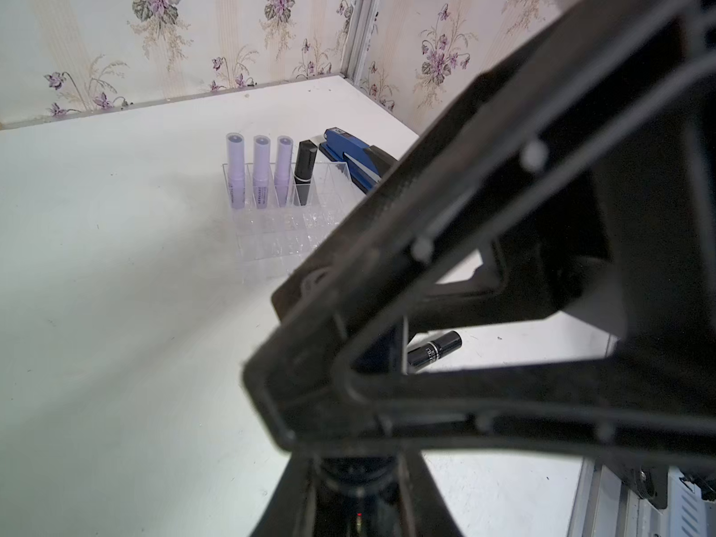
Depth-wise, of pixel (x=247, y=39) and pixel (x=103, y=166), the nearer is pixel (x=103, y=166).
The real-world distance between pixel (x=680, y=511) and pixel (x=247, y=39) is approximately 86.2 cm.
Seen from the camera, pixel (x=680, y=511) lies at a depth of 31.3 cm.
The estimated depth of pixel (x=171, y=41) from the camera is 46.6 cm.
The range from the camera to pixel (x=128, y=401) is 24.0 cm.
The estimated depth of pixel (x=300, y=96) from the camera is 59.6 cm.
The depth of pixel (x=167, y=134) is 42.5 cm.
